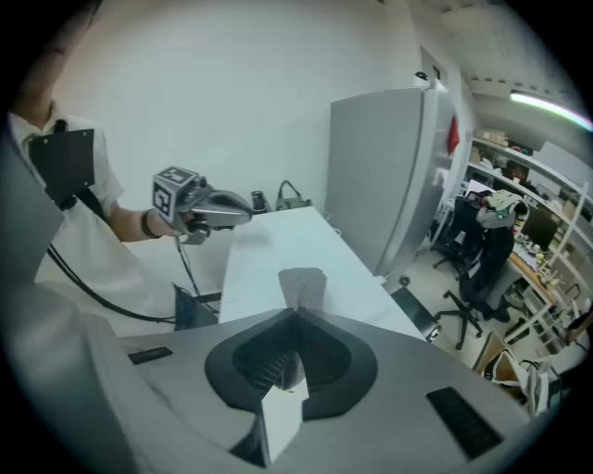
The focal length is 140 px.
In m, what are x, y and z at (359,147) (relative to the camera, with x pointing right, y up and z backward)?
(0.412, 0.566, -0.764)

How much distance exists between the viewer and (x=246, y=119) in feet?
2.623

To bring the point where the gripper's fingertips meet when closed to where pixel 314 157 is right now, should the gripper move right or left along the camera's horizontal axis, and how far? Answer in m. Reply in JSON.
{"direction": "right", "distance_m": 0.169}

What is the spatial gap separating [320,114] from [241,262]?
4.006ft

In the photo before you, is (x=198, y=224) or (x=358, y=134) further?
(x=358, y=134)

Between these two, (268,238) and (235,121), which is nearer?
(268,238)

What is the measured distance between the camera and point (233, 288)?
30.0 centimetres

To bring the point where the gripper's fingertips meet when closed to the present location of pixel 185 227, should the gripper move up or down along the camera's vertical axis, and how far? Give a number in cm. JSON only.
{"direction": "up", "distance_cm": 7.0}

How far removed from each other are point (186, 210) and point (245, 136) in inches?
37.67

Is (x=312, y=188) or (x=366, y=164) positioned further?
(x=312, y=188)

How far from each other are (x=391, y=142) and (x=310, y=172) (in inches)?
27.31

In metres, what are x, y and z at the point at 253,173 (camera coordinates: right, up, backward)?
(-0.330, 0.494, -1.027)

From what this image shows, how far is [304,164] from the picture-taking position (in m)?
1.104

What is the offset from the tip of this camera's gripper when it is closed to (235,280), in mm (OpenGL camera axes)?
(-137, -55, -210)

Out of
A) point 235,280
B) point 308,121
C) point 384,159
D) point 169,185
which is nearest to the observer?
point 169,185

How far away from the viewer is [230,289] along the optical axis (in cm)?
29.6

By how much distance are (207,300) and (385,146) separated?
222.6cm

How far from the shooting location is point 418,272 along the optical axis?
1.853 meters

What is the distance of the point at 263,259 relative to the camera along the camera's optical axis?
14.82 inches

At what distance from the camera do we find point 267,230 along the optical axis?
0.495 meters

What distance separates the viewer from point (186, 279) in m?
1.250

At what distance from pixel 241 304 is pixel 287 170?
1.080 metres

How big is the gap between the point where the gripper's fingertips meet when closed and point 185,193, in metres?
0.259

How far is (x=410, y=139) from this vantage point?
0.476 m

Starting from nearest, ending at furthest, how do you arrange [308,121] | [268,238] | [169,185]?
[169,185] < [268,238] < [308,121]

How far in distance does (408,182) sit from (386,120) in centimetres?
35.6

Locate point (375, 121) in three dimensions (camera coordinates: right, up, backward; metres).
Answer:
(0.452, 0.647, -0.597)
